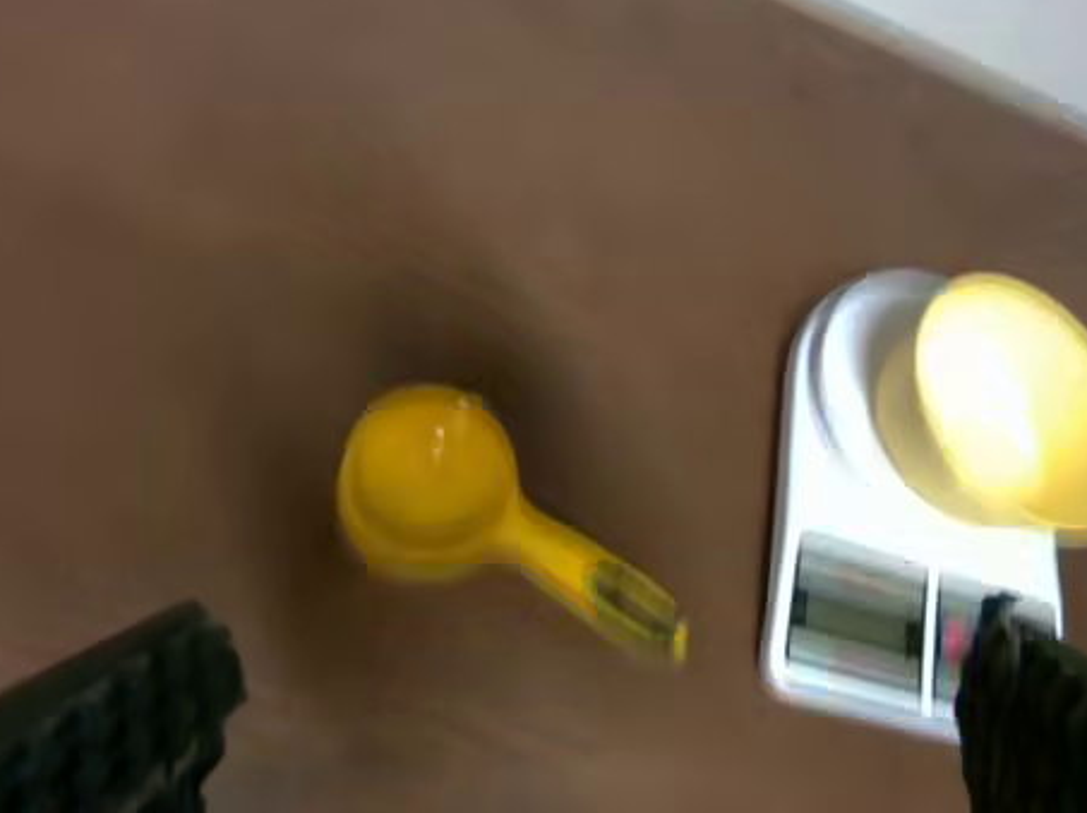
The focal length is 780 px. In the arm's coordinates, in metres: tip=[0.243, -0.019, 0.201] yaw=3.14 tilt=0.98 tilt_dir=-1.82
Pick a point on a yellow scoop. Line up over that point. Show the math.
Yellow scoop: at (440, 516)
Spot straight below the gripper: (392, 739)
Error right in the picture ≈ 0.006 m
Error up in the picture ≈ 0.075 m
Picture right, in the arm's axes = (cos(yaw), sin(yaw)) = (cos(3.14), sin(3.14)) = (-1.000, 0.002)
Picture up, in the arm's axes = (-sin(yaw), cos(yaw)) = (-0.002, -1.000)
Move = error right * picture right + error up * picture up = 0.006 * (-1.000, 0.002) + 0.075 * (-0.002, -1.000) = (-0.006, -0.075) m
Goal = tip + move = (0.243, -0.019) + (-0.006, -0.075) = (0.237, -0.094) m
Length of the move = sqrt((-0.006)^2 + (-0.075)^2) = 0.075 m
Lined up to begin with (within 0.02 m)? 0.075 >= 0.02, so no
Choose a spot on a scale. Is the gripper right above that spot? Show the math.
Scale: at (889, 569)
Spot straight below the gripper: (392, 739)
Error right in the picture ≈ 0.205 m
Error up in the picture ≈ 0.072 m
Picture right, in the arm's axes = (cos(yaw), sin(yaw)) = (cos(3.14), sin(3.14)) = (-1.000, 0.002)
Picture up, in the arm's axes = (-sin(yaw), cos(yaw)) = (-0.002, -1.000)
Move = error right * picture right + error up * picture up = 0.205 * (-1.000, 0.002) + 0.072 * (-0.002, -1.000) = (-0.205, -0.072) m
Goal = tip + move = (0.243, -0.019) + (-0.205, -0.072) = (0.038, -0.091) m
Length of the move = sqrt((-0.205)^2 + (-0.072)^2) = 0.217 m
Lined up (within 0.02 m)? 0.217 >= 0.02, so no
